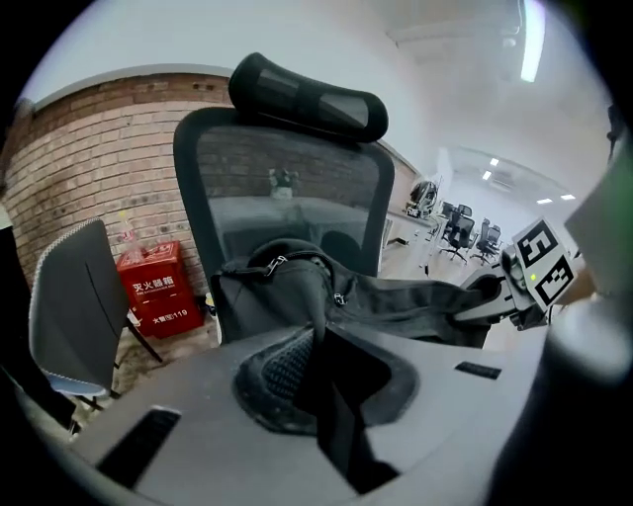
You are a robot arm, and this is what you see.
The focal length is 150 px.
Give the 3D distance separating the point at (x=260, y=188) and the point at (x=217, y=134). Use inches. No need to be exact. Answer: The distance is about 5 in.
Assess if the point at (x=334, y=216) is at a larger distance from the camera than the chair at (x=288, y=197). Not visible? Then just say "unknown". Answer: yes
How much distance separates the camera from the point at (x=293, y=221)? Use inches. No need to be exact. Answer: Around 11 in.
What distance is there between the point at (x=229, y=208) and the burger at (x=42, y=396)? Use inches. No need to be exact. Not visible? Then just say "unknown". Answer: unknown
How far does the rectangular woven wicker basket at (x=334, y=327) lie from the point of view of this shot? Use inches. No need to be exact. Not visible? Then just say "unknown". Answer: unknown
